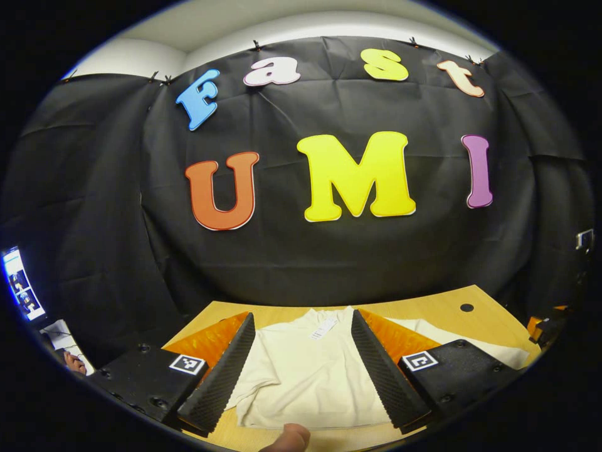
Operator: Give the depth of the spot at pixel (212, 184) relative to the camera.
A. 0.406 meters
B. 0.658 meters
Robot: B
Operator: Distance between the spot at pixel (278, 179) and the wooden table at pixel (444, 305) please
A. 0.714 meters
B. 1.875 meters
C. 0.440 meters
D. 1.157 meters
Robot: A
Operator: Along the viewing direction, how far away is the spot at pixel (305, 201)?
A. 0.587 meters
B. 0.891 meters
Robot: A
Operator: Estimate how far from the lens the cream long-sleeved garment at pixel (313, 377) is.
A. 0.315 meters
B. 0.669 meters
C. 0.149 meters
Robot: A
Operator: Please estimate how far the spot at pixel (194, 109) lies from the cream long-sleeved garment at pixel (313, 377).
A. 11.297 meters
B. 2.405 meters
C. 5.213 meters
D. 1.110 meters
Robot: D
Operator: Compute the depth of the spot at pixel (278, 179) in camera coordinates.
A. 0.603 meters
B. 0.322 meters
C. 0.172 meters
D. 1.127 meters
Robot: A
